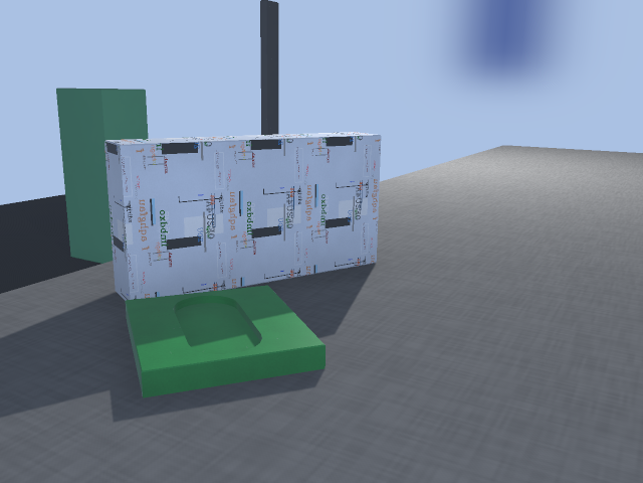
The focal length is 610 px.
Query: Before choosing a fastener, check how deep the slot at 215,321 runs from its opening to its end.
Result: about 0.2 inches
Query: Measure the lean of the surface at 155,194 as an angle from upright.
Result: about 0°
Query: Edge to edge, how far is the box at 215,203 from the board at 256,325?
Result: about 0.8 inches
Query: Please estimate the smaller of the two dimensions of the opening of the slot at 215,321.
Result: about 1.4 inches
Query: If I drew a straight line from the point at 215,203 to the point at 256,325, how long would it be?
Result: about 4.2 inches
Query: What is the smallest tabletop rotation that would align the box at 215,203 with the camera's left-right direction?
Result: about 33°
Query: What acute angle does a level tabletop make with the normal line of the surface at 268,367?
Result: about 0°
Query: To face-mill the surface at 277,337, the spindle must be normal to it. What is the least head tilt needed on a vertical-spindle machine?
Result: about 0°
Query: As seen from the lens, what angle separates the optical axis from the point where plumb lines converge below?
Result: about 76°
